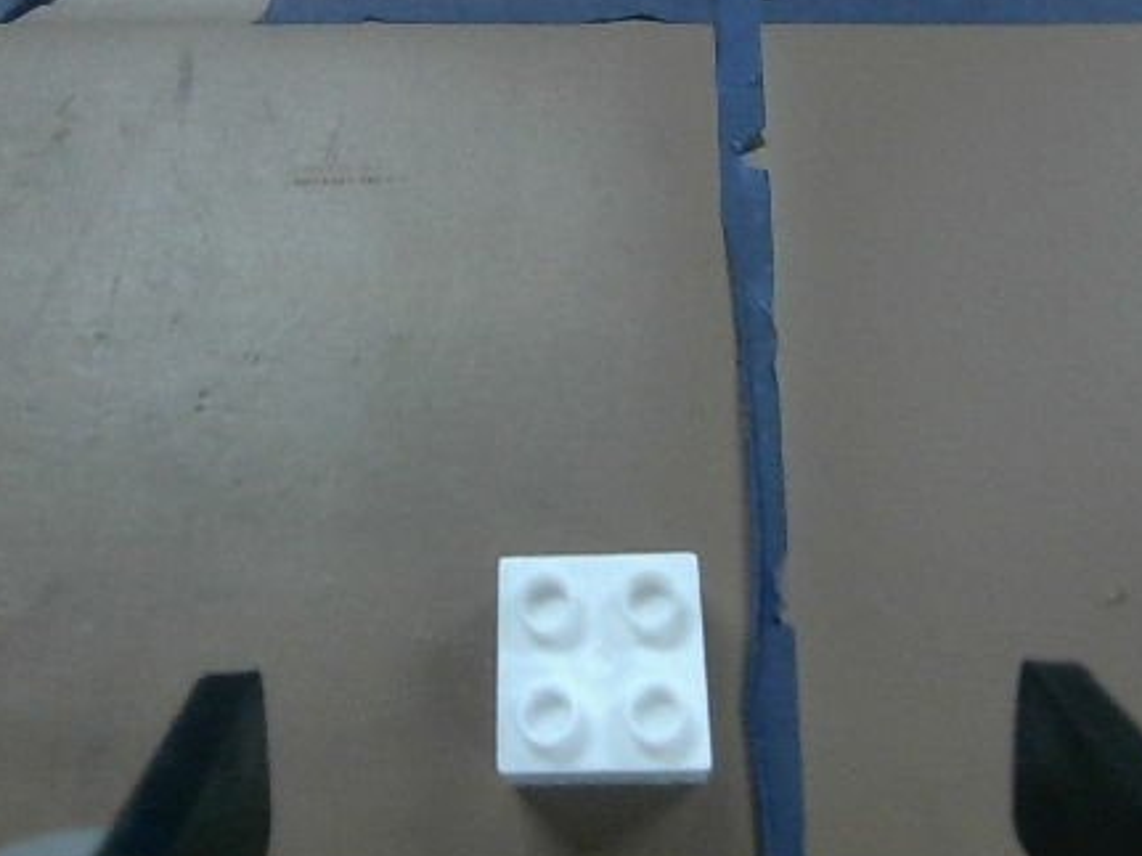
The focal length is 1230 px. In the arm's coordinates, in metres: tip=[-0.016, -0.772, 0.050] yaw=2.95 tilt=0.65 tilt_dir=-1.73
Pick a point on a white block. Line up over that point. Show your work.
White block: at (600, 632)
Spot straight below the gripper: (629, 731)
Offset right in the image ≈ -0.004 m
Offset up in the image ≈ 0.014 m
Image right, in the arm's axes = (cos(yaw), sin(yaw)) = (cos(2.95), sin(2.95)) = (-0.982, 0.190)
Image up, in the arm's axes = (-sin(yaw), cos(yaw)) = (-0.190, -0.982)
Move = offset right × image right + offset up × image up = -0.004 × (-0.982, 0.190) + 0.014 × (-0.190, -0.982) = (0.001, -0.015) m
New position = tip + move = (-0.016, -0.772) + (0.001, -0.015) = (-0.015, -0.787) m
Length of the move = √(0.001² + (-0.015)²) = 0.015 m
Lined up to begin with (within 0.02 m)? 0.015 < 0.02, so yes
